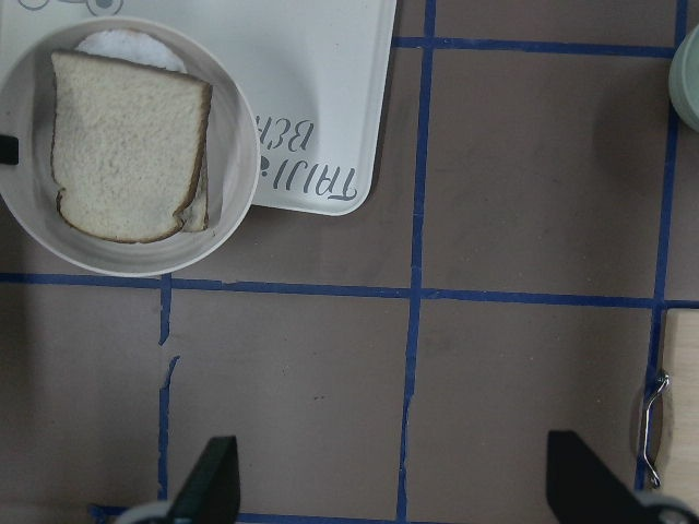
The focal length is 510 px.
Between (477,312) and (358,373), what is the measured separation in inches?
5.19

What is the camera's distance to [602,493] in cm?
11.3

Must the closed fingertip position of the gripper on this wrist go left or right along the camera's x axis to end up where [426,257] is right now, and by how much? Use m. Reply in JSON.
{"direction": "right", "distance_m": 0.061}

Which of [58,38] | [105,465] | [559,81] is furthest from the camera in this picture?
[105,465]

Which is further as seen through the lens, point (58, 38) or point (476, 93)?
point (476, 93)

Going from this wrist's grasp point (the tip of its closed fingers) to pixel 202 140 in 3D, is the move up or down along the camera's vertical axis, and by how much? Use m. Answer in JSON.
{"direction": "up", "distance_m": 0.155}

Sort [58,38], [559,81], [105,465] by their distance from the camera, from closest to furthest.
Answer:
[58,38], [559,81], [105,465]

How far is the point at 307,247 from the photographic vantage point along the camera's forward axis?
49.5 centimetres

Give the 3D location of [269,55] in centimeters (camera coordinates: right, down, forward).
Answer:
(-7.8, -19.5, 47.9)

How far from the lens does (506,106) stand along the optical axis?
482mm

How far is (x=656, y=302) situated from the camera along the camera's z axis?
1.621ft

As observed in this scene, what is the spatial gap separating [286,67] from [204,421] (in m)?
0.355

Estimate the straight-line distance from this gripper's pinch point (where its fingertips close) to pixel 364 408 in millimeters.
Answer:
358

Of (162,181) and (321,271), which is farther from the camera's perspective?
(321,271)

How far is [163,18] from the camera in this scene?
1.566ft

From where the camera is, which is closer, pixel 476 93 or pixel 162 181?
pixel 162 181

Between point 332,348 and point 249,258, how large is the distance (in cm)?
12.1

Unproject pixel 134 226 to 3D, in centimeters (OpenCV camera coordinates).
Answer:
(-17.9, -2.9, 41.8)

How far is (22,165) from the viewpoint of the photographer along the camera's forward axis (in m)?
0.407

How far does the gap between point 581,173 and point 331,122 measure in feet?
0.799

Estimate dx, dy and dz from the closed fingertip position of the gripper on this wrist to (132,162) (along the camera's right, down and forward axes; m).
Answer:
(-0.186, -0.137, 0.244)

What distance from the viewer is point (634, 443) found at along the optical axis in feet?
1.658

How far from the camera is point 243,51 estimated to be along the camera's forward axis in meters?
0.479

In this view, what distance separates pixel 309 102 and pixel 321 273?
0.164 m

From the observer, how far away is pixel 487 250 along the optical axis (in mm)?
493

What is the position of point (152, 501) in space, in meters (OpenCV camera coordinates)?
(-0.202, 0.243, 0.514)

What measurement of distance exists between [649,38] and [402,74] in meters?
0.234
